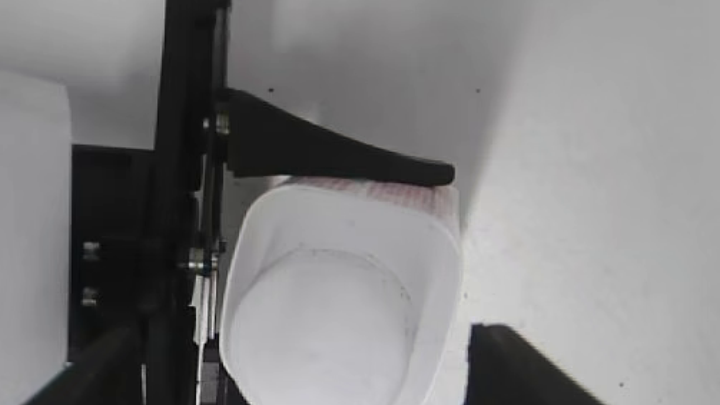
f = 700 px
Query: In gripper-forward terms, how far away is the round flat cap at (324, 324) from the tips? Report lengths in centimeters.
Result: 2.5 centimeters.
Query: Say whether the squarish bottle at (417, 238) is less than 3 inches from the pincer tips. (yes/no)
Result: Yes.
